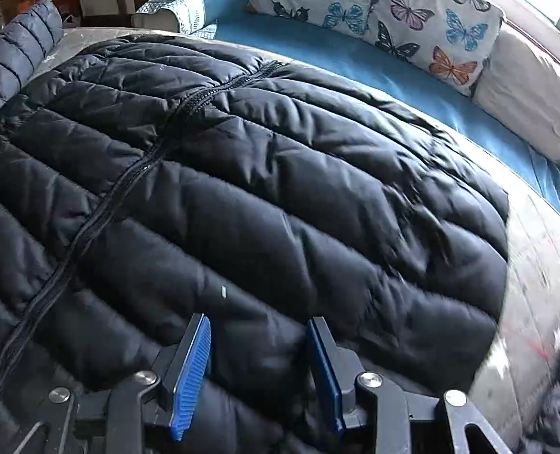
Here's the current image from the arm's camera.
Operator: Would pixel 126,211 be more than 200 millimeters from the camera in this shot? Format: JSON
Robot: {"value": false}
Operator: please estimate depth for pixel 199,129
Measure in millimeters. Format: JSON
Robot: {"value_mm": 161}
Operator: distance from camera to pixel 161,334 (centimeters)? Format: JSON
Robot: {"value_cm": 10.7}
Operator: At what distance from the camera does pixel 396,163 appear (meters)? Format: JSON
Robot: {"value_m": 0.151}
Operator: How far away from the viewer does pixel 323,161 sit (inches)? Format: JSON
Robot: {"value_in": 5.8}
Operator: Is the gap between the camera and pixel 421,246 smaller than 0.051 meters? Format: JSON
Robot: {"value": false}
